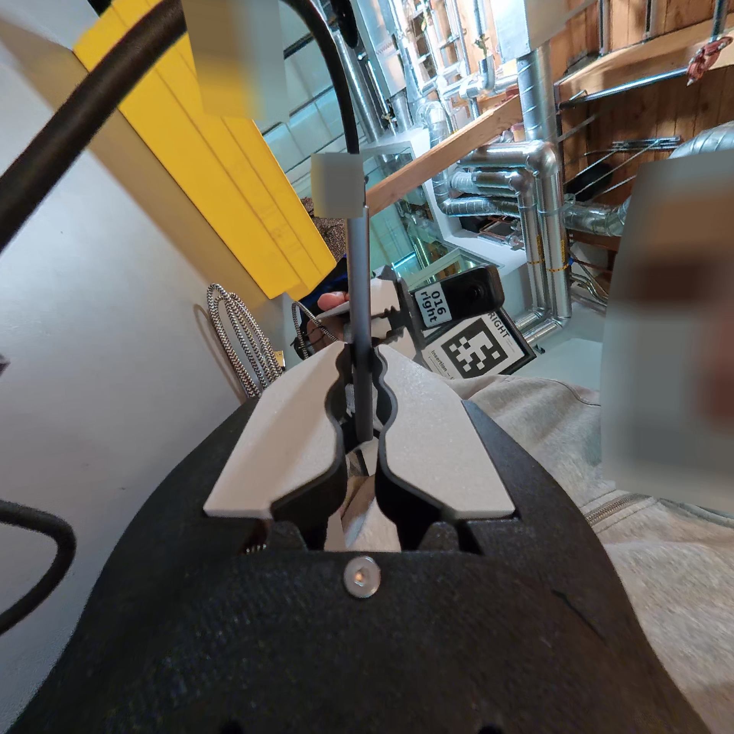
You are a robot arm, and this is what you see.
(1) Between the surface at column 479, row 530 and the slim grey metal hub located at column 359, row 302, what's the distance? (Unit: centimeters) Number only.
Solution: 8.9
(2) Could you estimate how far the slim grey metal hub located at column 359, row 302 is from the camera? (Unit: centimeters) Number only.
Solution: 12.3
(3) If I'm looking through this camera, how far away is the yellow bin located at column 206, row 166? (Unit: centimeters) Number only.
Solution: 31.7
